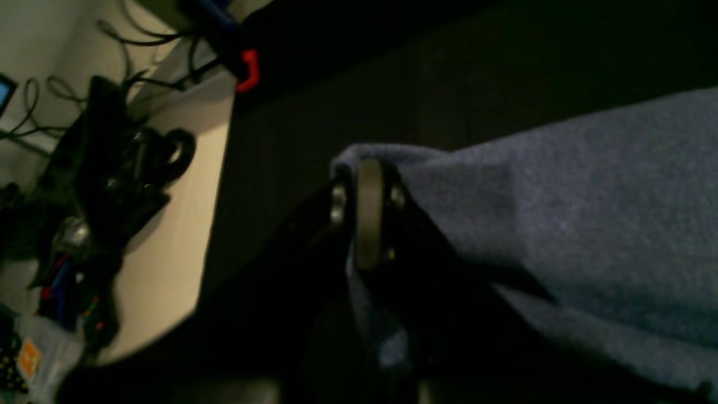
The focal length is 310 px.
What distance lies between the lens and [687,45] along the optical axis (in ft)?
0.451

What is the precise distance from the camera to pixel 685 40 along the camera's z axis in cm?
13.8
